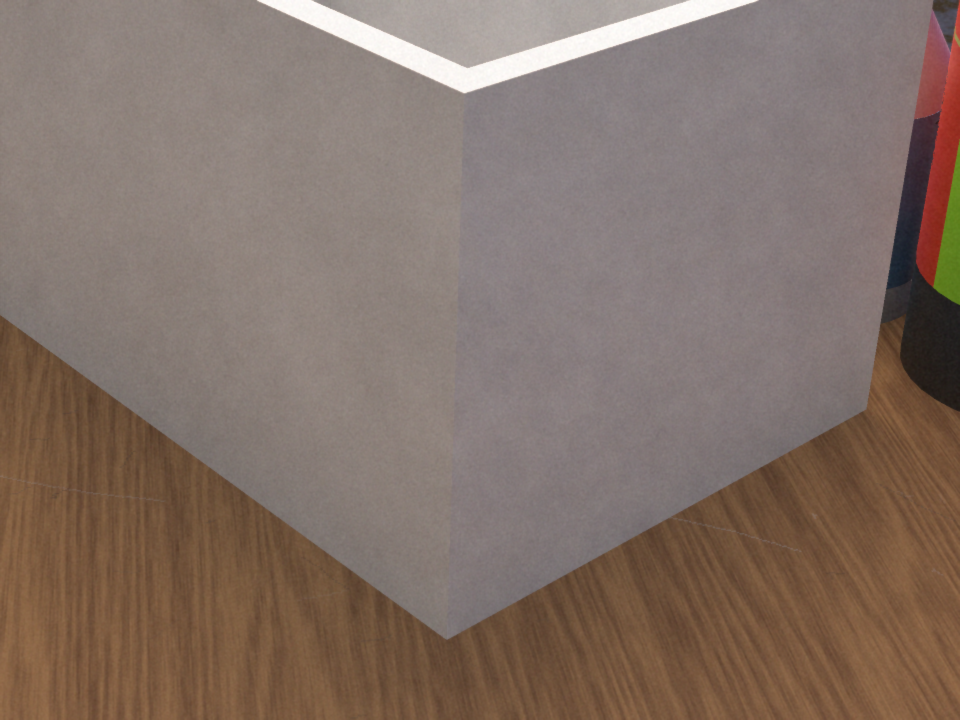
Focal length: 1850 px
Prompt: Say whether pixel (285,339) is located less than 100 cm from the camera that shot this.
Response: Yes.

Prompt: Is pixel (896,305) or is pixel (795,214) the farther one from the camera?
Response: Pixel (896,305).

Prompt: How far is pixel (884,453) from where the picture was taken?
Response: 63.4 cm.

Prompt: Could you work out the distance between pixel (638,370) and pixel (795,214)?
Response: 7.5 cm.

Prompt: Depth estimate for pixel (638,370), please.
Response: 55.2 cm.

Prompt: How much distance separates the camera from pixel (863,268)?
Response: 61.9 cm.

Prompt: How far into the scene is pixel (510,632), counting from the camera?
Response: 54.4 cm.

